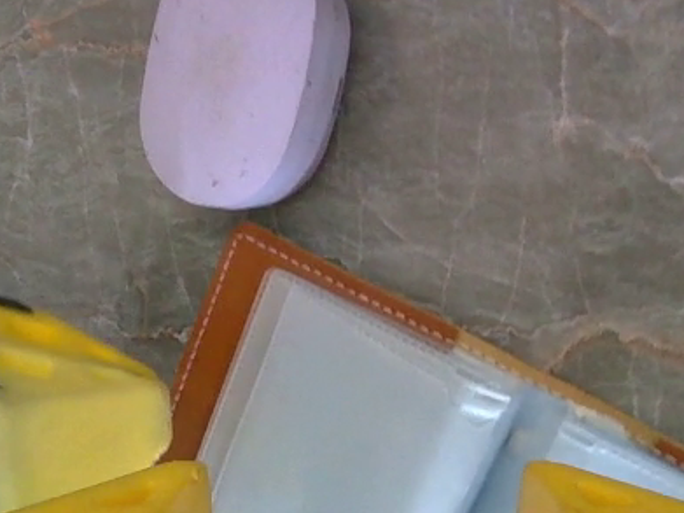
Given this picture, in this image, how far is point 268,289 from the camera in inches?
6.20

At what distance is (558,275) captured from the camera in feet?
0.459

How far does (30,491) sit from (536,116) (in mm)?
115

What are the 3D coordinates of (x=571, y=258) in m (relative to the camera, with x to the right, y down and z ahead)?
(0.047, 0.000, 0.139)

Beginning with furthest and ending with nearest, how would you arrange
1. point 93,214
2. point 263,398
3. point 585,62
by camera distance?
point 93,214
point 263,398
point 585,62

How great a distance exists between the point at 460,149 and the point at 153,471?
0.093 metres

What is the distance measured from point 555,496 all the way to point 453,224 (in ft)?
0.258

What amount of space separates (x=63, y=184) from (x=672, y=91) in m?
0.159

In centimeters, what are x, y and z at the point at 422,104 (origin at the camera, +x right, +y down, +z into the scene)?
(1.8, -3.4, 15.0)

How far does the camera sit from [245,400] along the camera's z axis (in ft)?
0.530

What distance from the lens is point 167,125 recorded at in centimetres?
14.8

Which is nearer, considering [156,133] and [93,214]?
[156,133]

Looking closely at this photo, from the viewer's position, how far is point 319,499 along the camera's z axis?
0.155 m

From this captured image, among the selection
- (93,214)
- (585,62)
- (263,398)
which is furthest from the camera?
(93,214)

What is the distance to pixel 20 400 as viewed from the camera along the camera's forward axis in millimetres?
108

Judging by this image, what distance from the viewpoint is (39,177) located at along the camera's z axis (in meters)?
0.200

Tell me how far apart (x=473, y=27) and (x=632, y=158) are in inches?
1.71

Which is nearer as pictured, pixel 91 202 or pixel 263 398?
pixel 263 398

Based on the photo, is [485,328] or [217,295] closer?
[485,328]

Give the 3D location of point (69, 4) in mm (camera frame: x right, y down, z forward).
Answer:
(-77, -71, 192)

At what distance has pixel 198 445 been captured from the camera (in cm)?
17.8

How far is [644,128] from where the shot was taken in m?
0.131

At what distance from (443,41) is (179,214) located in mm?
81
